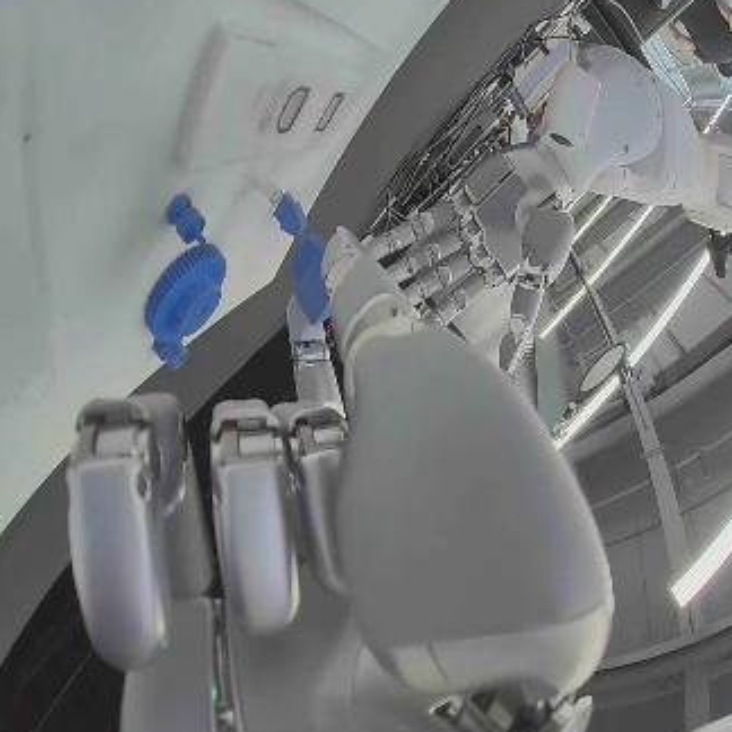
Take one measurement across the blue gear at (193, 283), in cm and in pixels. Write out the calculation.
Physical span ≈ 6.2 cm
Endpoints: (154, 342), (218, 248)
Span in pixels = √((218 − 154)² + (342 − 248)²) = 114 px
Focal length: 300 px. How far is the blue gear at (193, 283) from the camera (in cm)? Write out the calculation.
Depth = focal length × physical span / span in pixels = 300 × 6.2 / 114 = 16.3 cm
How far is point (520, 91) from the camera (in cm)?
62.0
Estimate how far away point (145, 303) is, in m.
0.143
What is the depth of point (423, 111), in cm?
34.0
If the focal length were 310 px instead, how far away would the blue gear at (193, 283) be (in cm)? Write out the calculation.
Depth = focal length × physical span / span in pixels = 310 × 6.2 / 114 = 16.9 cm
